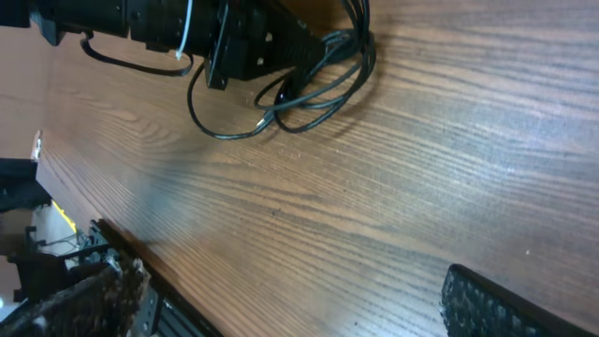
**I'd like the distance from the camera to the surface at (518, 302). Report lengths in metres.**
0.068 metres

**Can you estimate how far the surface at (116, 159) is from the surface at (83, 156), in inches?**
5.5 inches

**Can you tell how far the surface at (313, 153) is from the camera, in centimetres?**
29.6 centimetres

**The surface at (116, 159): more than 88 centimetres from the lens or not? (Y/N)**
N

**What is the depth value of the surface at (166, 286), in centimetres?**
41.7 centimetres

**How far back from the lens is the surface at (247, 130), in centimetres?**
34.8 centimetres

